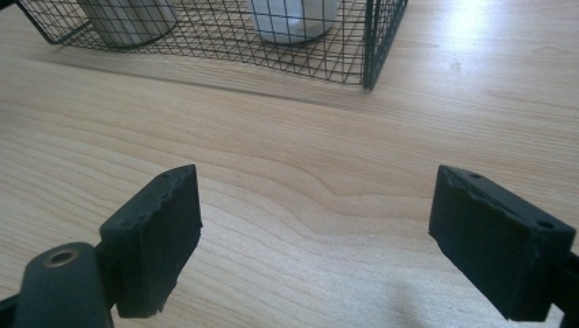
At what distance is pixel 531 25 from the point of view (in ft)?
0.781

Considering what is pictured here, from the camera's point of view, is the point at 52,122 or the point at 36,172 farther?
the point at 52,122

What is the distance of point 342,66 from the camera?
23.9 cm

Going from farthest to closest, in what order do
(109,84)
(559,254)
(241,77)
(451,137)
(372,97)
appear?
(109,84), (241,77), (372,97), (451,137), (559,254)

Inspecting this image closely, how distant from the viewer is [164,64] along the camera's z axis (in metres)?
0.284

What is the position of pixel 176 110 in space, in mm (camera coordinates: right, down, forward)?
(-89, -43, 235)

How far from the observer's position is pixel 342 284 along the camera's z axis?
5.53 inches

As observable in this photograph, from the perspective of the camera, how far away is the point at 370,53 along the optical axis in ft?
0.646

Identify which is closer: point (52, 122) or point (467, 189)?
point (467, 189)

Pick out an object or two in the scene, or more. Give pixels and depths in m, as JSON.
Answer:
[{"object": "basket", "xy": [372, 41], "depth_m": 0.185}, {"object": "tall cup", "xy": [127, 18], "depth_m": 0.295}, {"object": "mug", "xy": [294, 15], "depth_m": 0.242}]

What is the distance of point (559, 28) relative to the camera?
230mm

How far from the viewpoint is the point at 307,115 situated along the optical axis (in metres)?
0.209

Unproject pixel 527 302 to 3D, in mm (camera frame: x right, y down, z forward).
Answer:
(54, 31, 66)

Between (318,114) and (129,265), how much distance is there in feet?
0.542

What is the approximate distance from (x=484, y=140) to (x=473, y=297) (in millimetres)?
91

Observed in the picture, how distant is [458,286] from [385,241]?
3.6cm

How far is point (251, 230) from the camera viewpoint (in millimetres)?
164

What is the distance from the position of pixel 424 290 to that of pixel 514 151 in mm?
98
